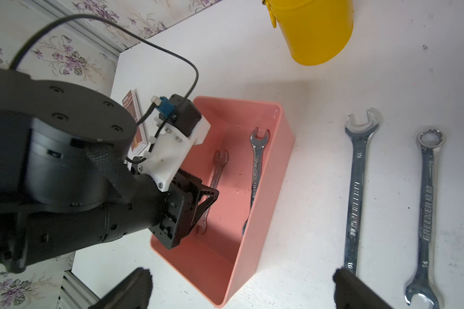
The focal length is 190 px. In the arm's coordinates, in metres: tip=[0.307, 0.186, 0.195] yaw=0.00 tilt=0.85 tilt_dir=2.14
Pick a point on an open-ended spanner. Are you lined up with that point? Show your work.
Open-ended spanner: pixel (420, 286)
Where the gripper would land, going straight down: (312, 241)
Error right in the image ≈ 0.102 m
Error up in the image ≈ -0.033 m
Image right, in the arm's axes = (cos(yaw), sin(yaw)) = (cos(0.00), sin(0.00)) = (1.000, 0.000)
Image up, in the arm's axes = (-sin(yaw), cos(yaw)) = (0.000, 1.000)
Move = error right × image right + error up × image up = 0.102 × (1.000, 0.000) + (-0.033) × (0.000, 1.000) = (0.102, -0.033) m
New position = tip + move = (0.307, 0.186) + (0.102, -0.033) = (0.409, 0.153) m
Distance to move = √(0.102² + (-0.033)²) = 0.107 m
Lined up (within 0.02 m)? 0.107 ≥ 0.02, so no
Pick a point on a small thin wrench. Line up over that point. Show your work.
Small thin wrench: pixel (219, 159)
Where the gripper would land, going straight down: (312, 241)
Error right in the image ≈ -0.153 m
Error up in the image ≈ 0.126 m
Image right, in the arm's axes = (cos(yaw), sin(yaw)) = (cos(0.00), sin(0.00)) = (1.000, 0.000)
Image up, in the arm's axes = (-sin(yaw), cos(yaw)) = (0.000, 1.000)
Move = error right × image right + error up × image up = -0.153 × (1.000, 0.000) + 0.126 × (0.000, 1.000) = (-0.153, 0.126) m
New position = tip + move = (0.307, 0.186) + (-0.153, 0.126) = (0.154, 0.312) m
Distance to move = √((-0.153)² + 0.126²) = 0.198 m
Lined up already (within 0.02 m)? 0.198 ≥ 0.02, so no
